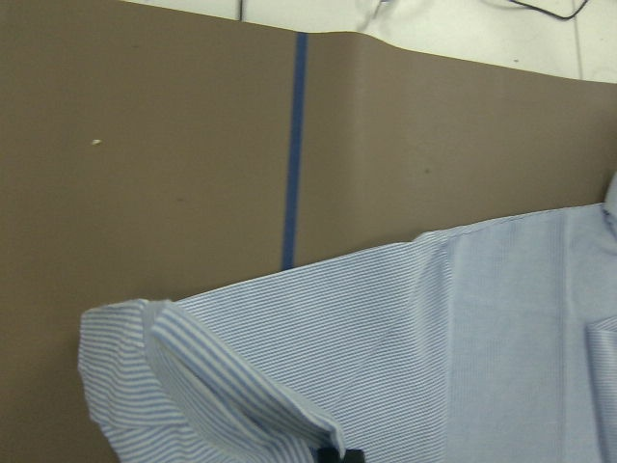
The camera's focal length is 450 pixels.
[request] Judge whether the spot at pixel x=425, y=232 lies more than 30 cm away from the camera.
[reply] yes
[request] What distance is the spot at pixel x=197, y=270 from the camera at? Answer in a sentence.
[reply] The camera is separated from the spot at pixel x=197, y=270 by 33.1 cm.
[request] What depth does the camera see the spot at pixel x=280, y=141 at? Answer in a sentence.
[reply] The z-distance from the camera to the spot at pixel x=280, y=141 is 36.6 cm.
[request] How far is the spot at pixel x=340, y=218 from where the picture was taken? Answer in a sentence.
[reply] The spot at pixel x=340, y=218 sits 36.5 cm from the camera.
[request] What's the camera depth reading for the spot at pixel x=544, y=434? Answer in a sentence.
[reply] The depth at the spot at pixel x=544, y=434 is 36.6 cm.
